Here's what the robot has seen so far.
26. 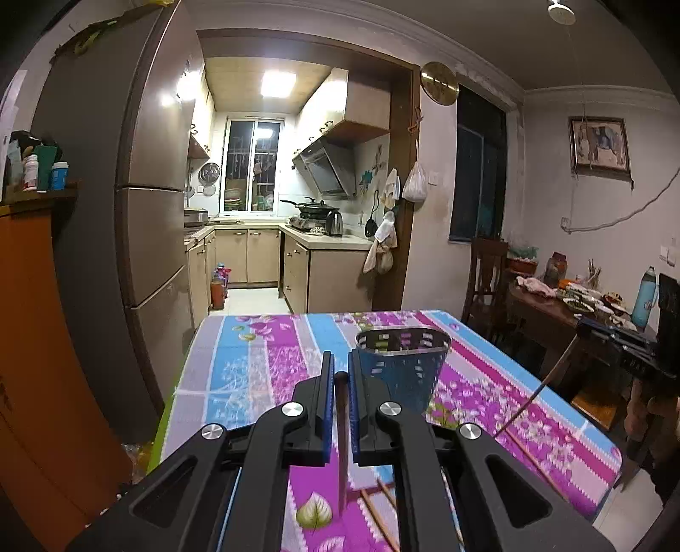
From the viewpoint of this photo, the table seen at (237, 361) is 0.50m away.
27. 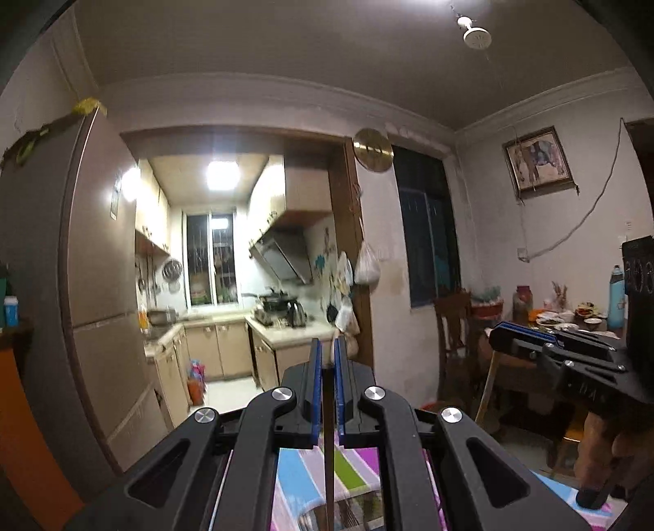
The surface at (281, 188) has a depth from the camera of 1.75m.
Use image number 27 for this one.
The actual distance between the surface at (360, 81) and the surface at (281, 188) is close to 1.02m.
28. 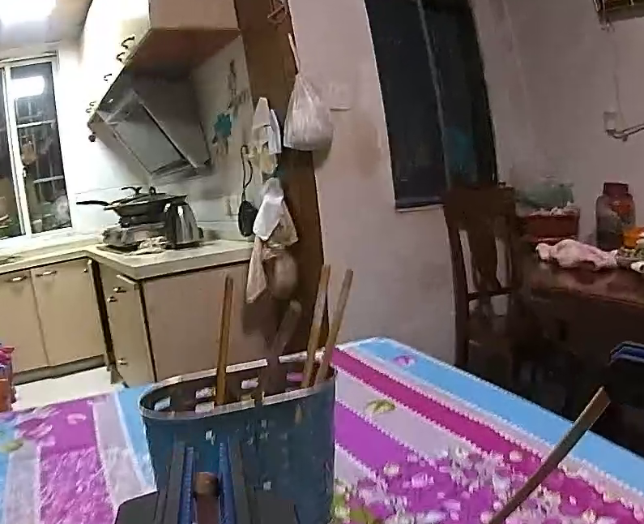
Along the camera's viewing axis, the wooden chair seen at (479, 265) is 2.12m out.
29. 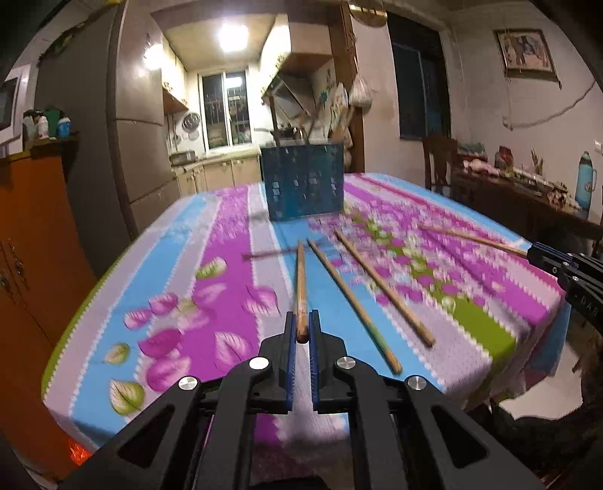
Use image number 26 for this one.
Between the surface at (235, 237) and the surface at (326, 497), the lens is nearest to the surface at (326, 497).
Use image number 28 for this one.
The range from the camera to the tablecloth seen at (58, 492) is 0.43m.
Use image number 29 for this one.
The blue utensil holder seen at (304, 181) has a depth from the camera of 0.39m.
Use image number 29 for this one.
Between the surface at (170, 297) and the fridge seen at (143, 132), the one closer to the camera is the surface at (170, 297).
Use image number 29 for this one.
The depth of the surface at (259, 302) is 0.23m.
